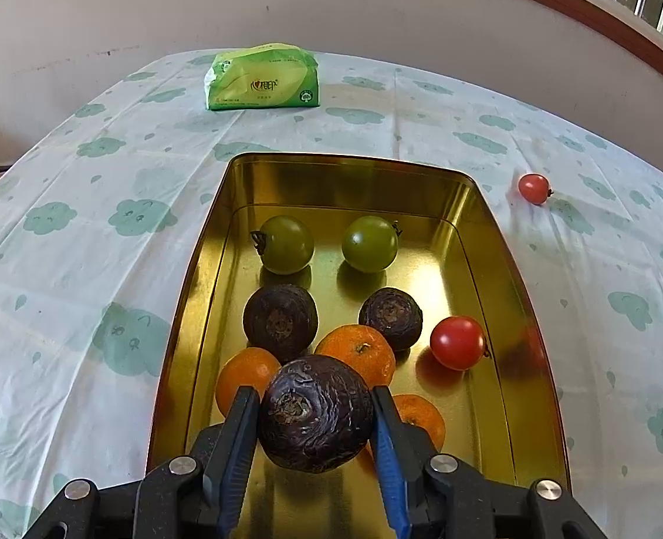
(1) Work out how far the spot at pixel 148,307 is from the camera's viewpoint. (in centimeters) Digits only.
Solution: 20.7
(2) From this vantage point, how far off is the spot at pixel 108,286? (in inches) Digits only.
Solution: 8.5
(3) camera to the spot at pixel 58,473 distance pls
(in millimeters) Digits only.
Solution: 130
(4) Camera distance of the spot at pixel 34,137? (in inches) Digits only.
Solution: 41.3
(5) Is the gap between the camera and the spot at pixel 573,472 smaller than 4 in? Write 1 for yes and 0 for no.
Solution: 0
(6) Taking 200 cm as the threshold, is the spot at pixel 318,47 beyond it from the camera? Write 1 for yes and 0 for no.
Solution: 0
